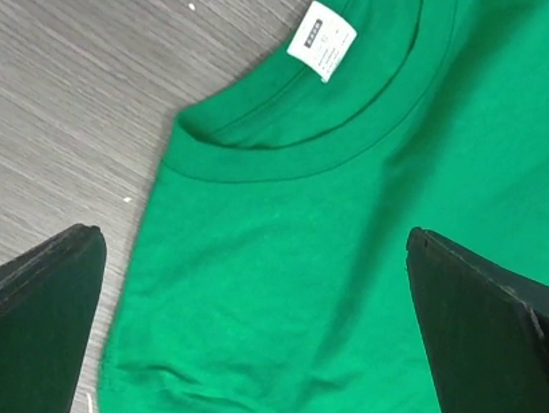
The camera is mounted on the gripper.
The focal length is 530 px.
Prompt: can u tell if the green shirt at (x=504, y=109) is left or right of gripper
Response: Right.

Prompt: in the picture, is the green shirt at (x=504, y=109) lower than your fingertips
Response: No.

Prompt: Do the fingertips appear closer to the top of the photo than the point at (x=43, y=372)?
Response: Yes.

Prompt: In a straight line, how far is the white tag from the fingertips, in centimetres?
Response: 15.0 cm.

